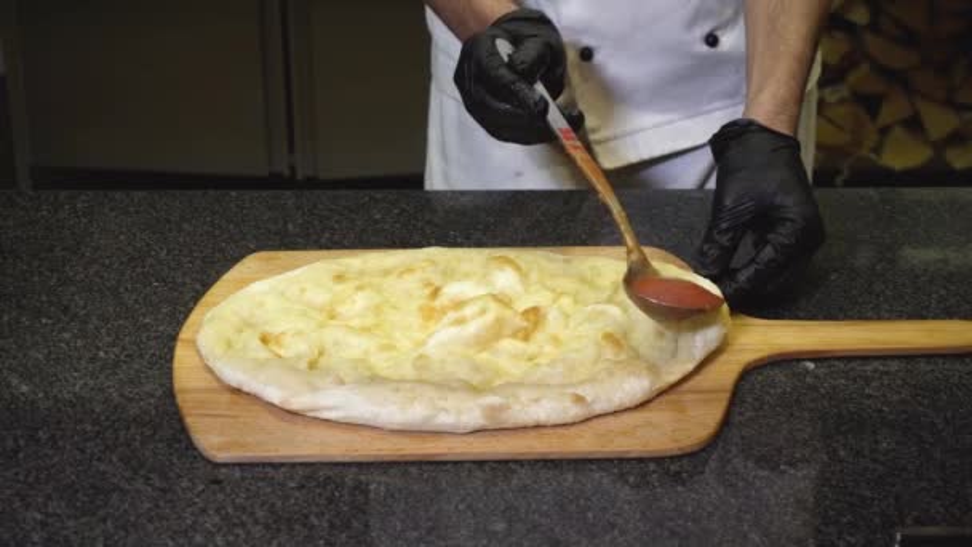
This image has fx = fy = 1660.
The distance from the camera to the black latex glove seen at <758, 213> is 1.43 metres.
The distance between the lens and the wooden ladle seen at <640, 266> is 1.35 metres.
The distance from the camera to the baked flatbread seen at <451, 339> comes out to 1.29 metres.
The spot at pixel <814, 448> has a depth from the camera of 1.21 metres.
